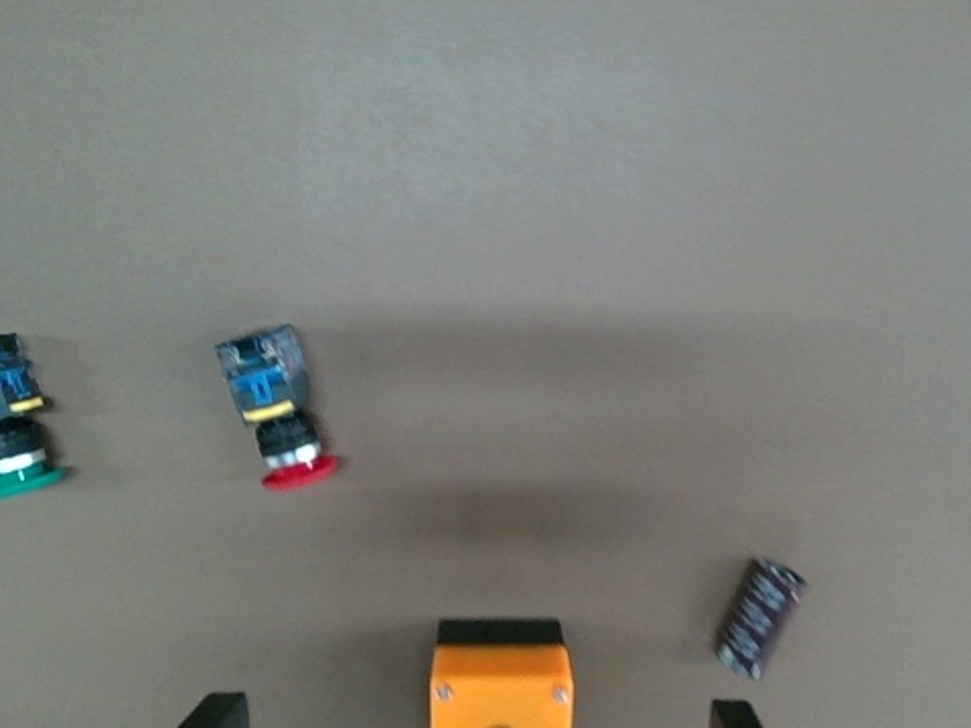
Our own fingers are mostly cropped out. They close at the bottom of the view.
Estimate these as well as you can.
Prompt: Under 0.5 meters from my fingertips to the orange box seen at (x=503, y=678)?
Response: yes

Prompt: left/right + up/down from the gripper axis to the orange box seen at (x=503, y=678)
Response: left 0.005 meters, down 0.091 meters

